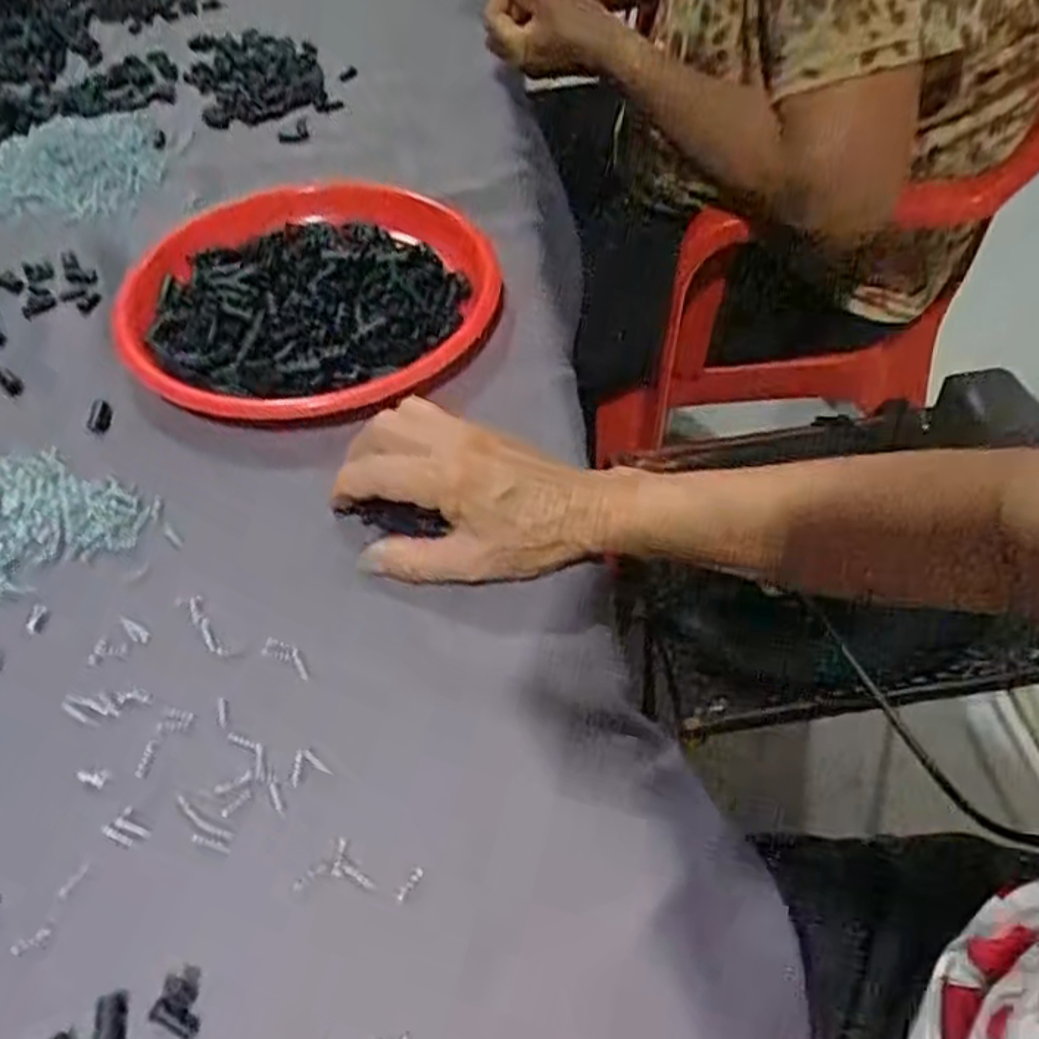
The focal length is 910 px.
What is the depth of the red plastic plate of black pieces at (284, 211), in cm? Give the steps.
Edges: (111, 322), (503, 283)
Actual size ~ 23.8 cm
Apparent size = sqrt((503 - 111)**2 + (322 - 283)**2) = 394 px
Distance from the camera = focal length * actual size / apparent size = 910 * 23.8 / 394 = 55.0 cm
